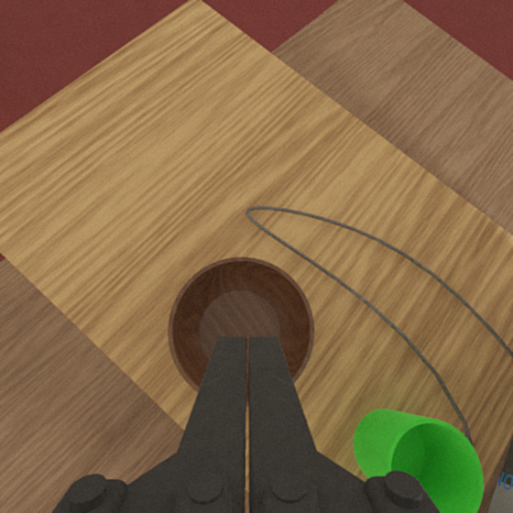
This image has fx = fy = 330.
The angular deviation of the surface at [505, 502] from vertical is 0°.
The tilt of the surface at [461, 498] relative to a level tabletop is 87°.
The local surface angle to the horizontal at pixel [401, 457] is 0°.
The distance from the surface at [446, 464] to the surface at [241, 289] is 6.6 inches.
